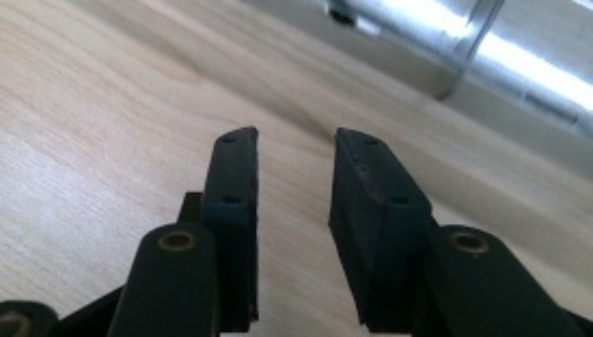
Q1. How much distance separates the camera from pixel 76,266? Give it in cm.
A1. approx. 14.0 centimeters

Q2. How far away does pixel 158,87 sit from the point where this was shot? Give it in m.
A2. approx. 0.140 meters

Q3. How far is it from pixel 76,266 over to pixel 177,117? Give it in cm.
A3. approx. 5.5 centimeters

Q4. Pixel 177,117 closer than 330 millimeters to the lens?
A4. yes

